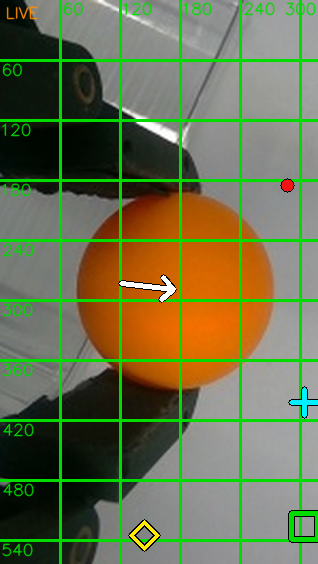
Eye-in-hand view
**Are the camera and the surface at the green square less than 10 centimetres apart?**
Nope.

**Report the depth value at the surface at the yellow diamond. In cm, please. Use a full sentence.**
The surface at the yellow diamond sits 26.2 centimetres from the camera.

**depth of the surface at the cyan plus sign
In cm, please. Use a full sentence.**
From the lens, the surface at the cyan plus sign is about 26.5 centimetres away.

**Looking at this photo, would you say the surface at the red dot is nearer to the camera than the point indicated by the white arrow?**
Nope.

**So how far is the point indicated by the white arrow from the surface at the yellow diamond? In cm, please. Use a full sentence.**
The distance from the point indicated by the white arrow to the surface at the yellow diamond is 23.0 centimetres.

